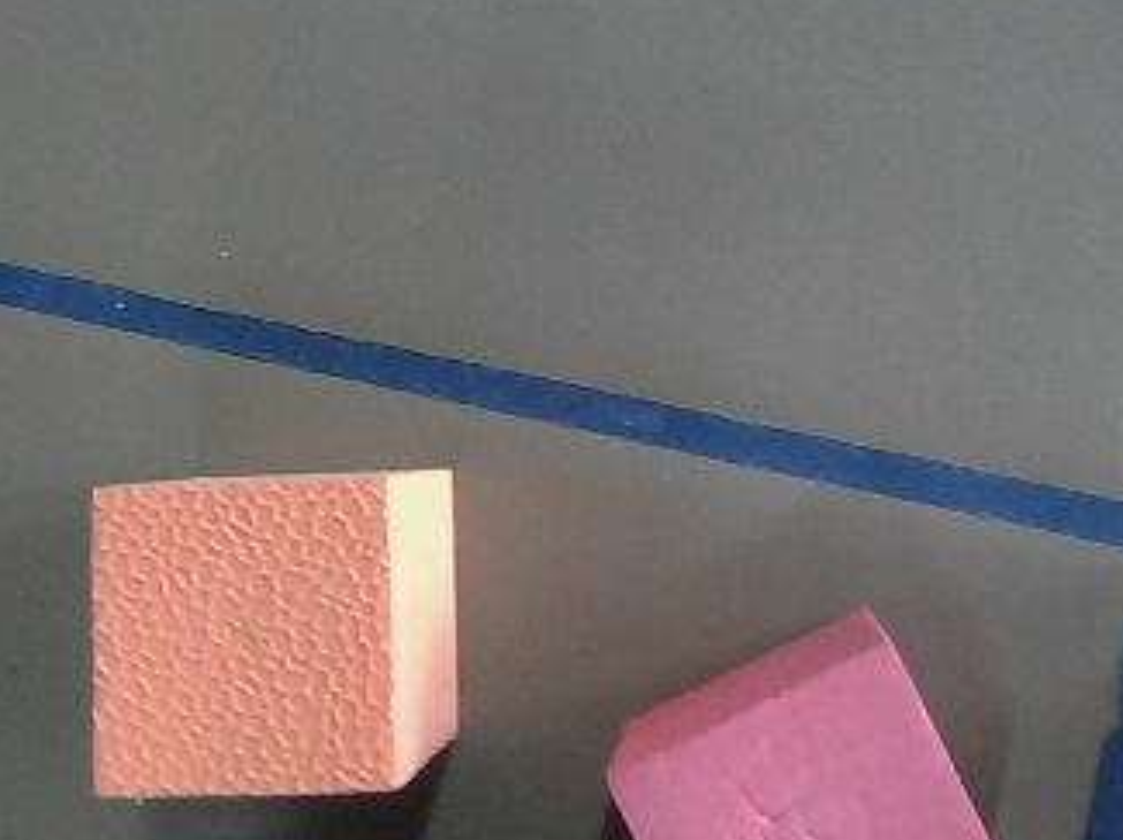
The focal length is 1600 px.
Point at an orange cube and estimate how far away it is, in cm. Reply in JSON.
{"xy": [271, 610], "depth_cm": 30.7}
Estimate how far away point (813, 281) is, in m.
0.360
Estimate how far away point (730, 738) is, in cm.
30.0
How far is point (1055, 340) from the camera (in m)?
0.355
